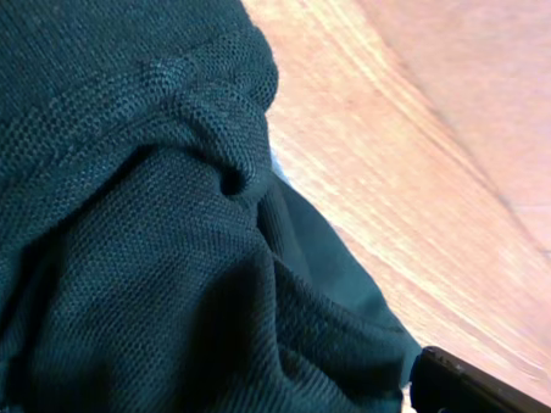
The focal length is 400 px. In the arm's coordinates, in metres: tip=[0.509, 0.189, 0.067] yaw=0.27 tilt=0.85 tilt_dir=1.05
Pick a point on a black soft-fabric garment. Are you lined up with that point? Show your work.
Black soft-fabric garment: at (105, 336)
Where the gripper would land if it went straight down: (96, 318)
Error right in the image: about -0.027 m (as if seen from straight overhead; perspective puts the point's pixel right of the landing spot)
Error up in the image: about 0.007 m (as if seen from straight overhead; perspective puts the point's pixel below the landing spot)
Image right, in the arm's axes = (cos(yaw), sin(yaw)) = (cos(0.27), sin(0.27)) = (0.964, 0.267)
Image up, in the arm's axes = (-sin(yaw), cos(yaw)) = (-0.267, 0.964)
Move = error right * image right + error up * image up = -0.027 * (0.964, 0.267) + 0.007 * (-0.267, 0.964) = (-0.028, 0.000) m
New position = tip + move = (0.509, 0.189) + (-0.028, 0.000) = (0.481, 0.189) m
Length of the move = sqrt((-0.028)^2 + 0.000^2) = 0.028 m
Lined up (within 0.02 m)? 0.028 >= 0.02, so no
